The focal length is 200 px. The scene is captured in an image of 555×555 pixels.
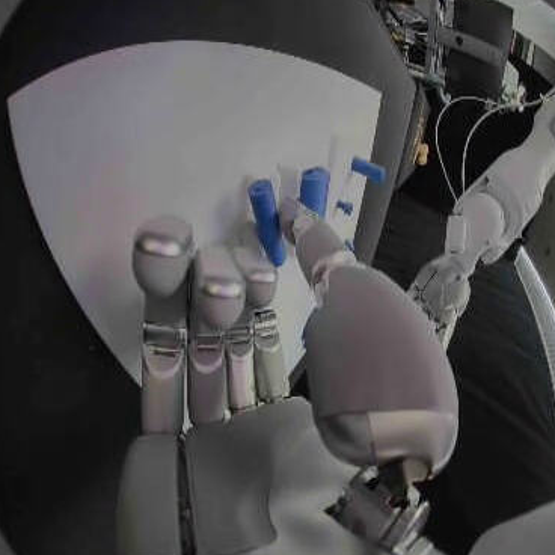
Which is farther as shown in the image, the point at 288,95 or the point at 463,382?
the point at 463,382

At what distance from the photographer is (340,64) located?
0.496 ft

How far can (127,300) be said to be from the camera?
0.097 meters

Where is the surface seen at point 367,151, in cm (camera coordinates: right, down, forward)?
(13.8, -15.8, 27.3)

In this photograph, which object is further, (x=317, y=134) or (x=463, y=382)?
(x=463, y=382)

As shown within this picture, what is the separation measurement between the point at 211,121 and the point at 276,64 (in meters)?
0.058

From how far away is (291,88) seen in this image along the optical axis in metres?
0.124

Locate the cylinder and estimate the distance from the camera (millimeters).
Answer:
[314, 190], 141 millimeters

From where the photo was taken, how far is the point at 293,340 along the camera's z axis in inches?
12.97

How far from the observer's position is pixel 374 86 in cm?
22.1

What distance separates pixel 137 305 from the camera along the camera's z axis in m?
0.103

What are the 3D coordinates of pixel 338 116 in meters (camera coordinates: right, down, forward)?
(0.062, -0.135, 0.181)

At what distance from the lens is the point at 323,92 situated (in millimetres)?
150

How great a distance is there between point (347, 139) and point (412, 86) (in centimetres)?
43.1

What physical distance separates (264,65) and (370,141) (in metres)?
0.235

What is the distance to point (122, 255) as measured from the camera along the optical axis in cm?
8.7

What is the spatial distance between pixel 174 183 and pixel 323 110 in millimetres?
142

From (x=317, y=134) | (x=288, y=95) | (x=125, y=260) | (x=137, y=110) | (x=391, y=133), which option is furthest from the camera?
(x=391, y=133)

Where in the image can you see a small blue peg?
[266,220]
